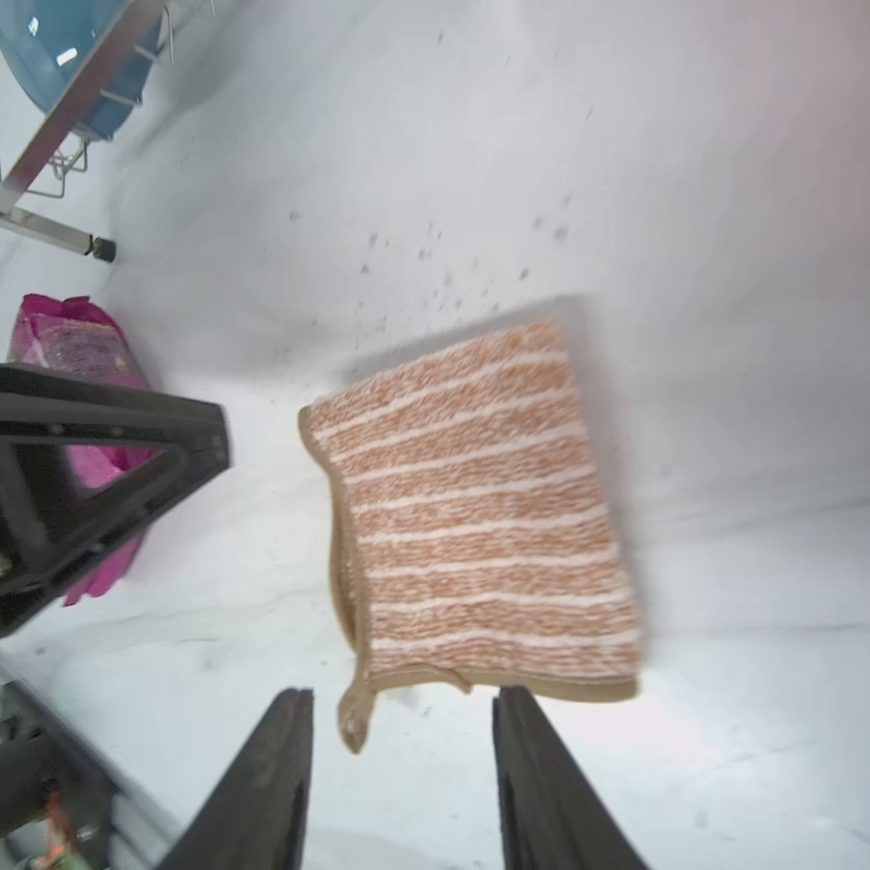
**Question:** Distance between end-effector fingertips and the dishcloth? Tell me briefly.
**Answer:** approx 0.109 meters

